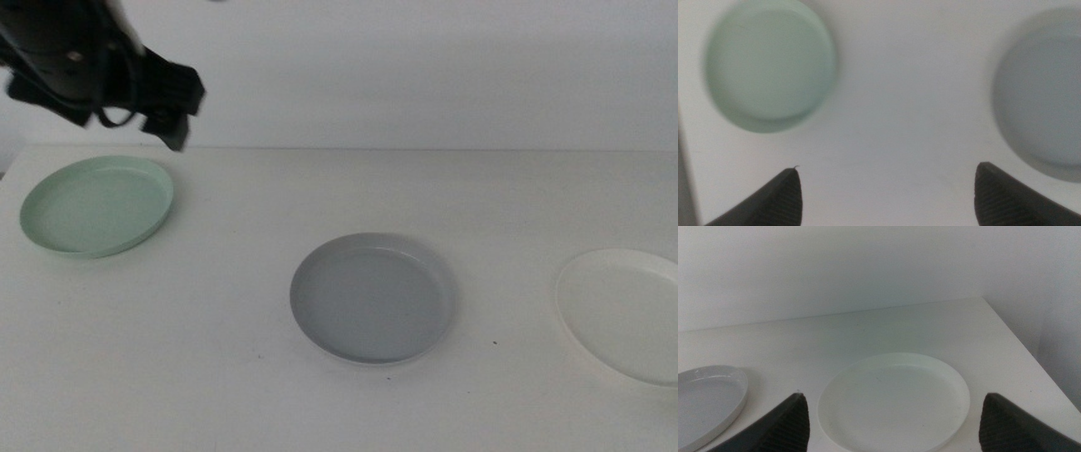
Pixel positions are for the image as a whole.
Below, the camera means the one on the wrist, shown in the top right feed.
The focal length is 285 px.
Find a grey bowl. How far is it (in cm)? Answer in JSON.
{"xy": [1042, 94], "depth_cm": 35.0}
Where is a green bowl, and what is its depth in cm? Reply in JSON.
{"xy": [771, 66], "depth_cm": 39.6}
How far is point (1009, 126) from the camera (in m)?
0.35
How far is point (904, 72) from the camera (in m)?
0.37
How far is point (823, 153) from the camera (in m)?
0.38
